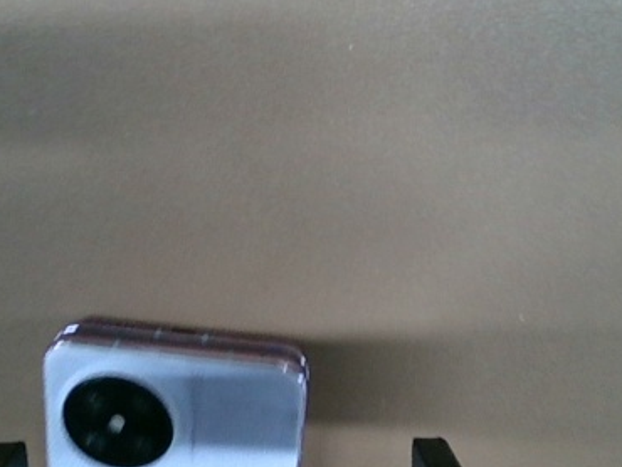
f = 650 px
Point (22, 261) appears at a camera distance of 18.5 cm.
The direct distance between point (493, 446) and point (565, 360) works out to 3.4 cm.
distance from point (22, 261) to point (103, 261) is roughly 2.4 cm
From the viewpoint of this photo, point (177, 89) is 16.8 cm away.
The camera sees point (496, 430) at a depth of 19.8 cm.
Along the camera's viewing axis, point (565, 360) is 19.0 cm out.
The segment joining point (496, 430) and point (547, 363) has a length of 2.6 cm.
